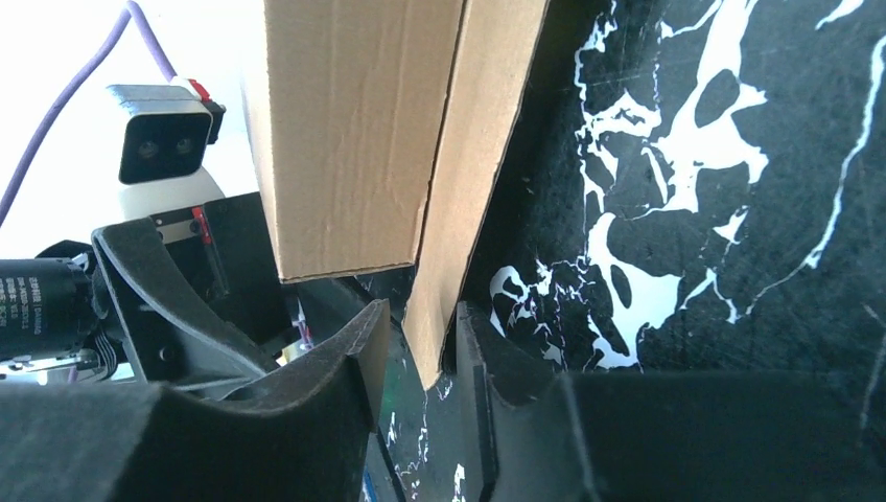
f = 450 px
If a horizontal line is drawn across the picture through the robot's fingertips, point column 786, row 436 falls below it.
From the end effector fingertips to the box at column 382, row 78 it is 2.9 inches.
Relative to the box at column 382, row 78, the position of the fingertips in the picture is lower.
